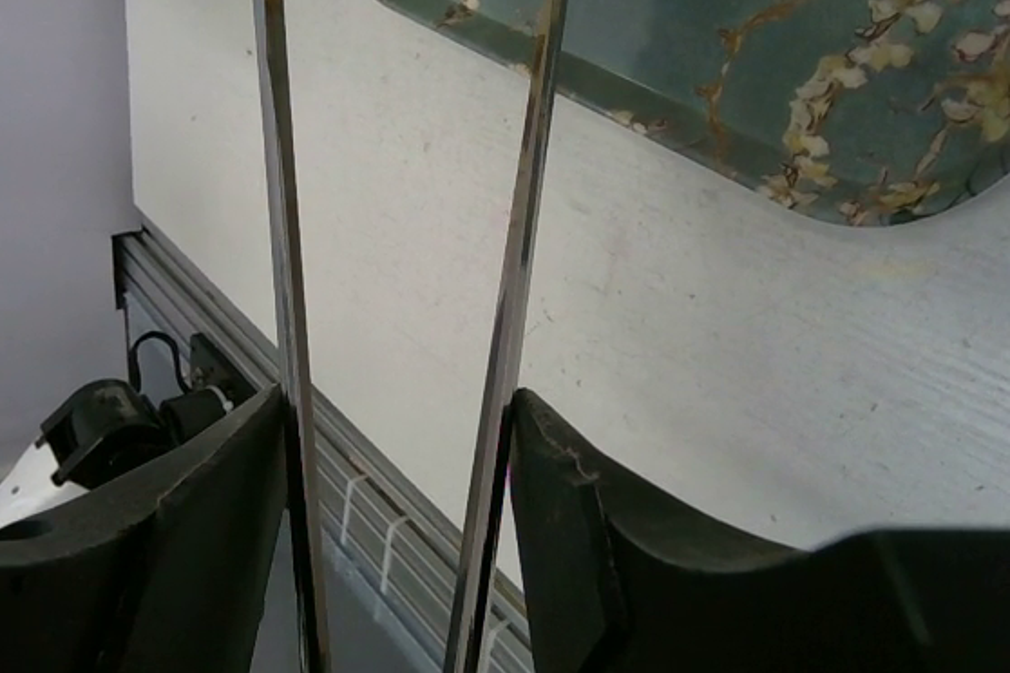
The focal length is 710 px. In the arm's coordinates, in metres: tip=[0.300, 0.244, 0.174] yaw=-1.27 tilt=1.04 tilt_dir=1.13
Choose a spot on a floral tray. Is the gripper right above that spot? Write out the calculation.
Floral tray: pixel (802, 31)
Spot straight below the gripper: (770, 296)
Gap right in the image ~ 0.004 m
Gap up in the image ~ 0.086 m
Image right, in the arm's axes = (cos(yaw), sin(yaw)) = (cos(-1.27), sin(-1.27)) = (0.296, -0.955)
Image up, in the arm's axes = (-sin(yaw), cos(yaw)) = (0.955, 0.296)
Move = gap right * image right + gap up * image up = 0.004 * (0.296, -0.955) + 0.086 * (0.955, 0.296) = (0.083, 0.022) m
New position = tip + move = (0.300, 0.244) + (0.083, 0.022) = (0.383, 0.266) m
Distance to move = sqrt(0.083**2 + 0.022**2) = 0.086 m
Lined up (within 0.02 m)? 0.086 >= 0.02, so no
